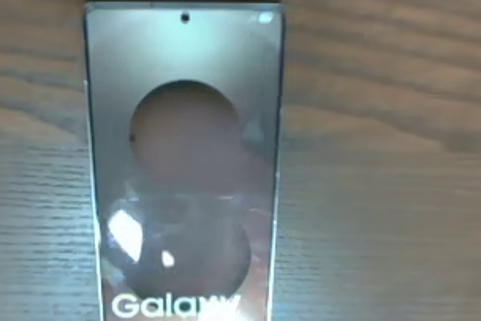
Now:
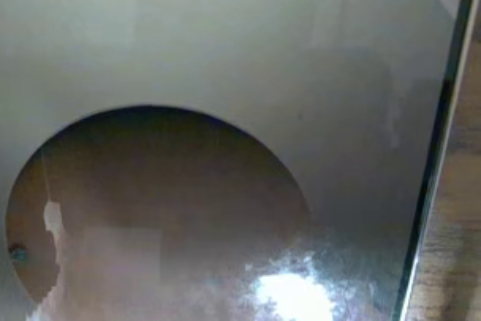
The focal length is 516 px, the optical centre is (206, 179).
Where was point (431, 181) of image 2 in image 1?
[283, 113]
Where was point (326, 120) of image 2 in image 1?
[242, 89]
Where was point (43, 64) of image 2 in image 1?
[144, 68]
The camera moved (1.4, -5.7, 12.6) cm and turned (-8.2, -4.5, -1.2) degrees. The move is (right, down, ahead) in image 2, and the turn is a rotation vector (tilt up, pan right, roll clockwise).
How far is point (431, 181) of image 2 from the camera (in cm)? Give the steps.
Match in image 1: (283, 113)
Lens distortion: small
With the camera's turn undone = (283, 113) rotated by (8.2, 4.5, 1.2) degrees = (330, 36)
Parallax in y = 36 − 181 = -145 px
Pixels from centre = 36 − 179 = -143 px
Depth = (focal length × move down − pixels from centre × move ahead) ÷ parallax = (516 × (-5.7) − (-143) × 12.6) ÷ (-145) = (-2941.2 − (-1801.8)) ÷ (-145) = -1139.4 ÷ (-145) = 7.9 cm
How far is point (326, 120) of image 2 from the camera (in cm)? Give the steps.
Match in image 1: (242, 89)
Lens distortion: small
With the camera's turn undone = (242, 89) rotated by (8.2, 4.5, 1.2) degrees = (288, 10)
Parallax in y = 10 − 120 = -110 px
Pixels from centre = 10 − 179 = -169 px
Depth = (focal length × move down − pixels from centre × move ahead) ÷ parallax = (516 × (-5.7) − (-169) × 12.6) ÷ (-110) = (-2941.2 − (-2129.4)) ÷ (-110) = -811.8 ÷ (-110) = 7.4 cm
